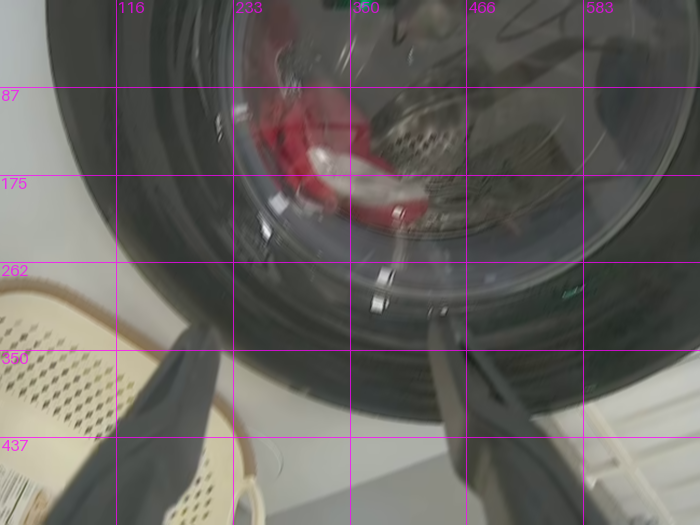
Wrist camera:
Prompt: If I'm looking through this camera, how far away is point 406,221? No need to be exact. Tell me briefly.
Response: 0.43 metres.

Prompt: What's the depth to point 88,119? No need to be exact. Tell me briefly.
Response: Approximately 0.32 metres.

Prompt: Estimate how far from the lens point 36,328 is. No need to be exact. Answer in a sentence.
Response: I'd estimate 0.42 metres.

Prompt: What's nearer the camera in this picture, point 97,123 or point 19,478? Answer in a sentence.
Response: Point 97,123 is the nearer one.

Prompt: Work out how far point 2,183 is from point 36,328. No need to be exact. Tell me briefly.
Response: Estimated: 0.12 metres.

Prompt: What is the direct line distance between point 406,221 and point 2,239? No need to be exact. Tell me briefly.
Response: Just about 0.32 metres.

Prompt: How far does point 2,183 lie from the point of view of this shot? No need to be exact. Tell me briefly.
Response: Around 0.38 metres.

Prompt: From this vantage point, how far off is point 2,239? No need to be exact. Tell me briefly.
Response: Estimated at 0.41 metres.

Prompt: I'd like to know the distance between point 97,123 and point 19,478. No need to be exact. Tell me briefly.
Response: roughly 0.31 metres

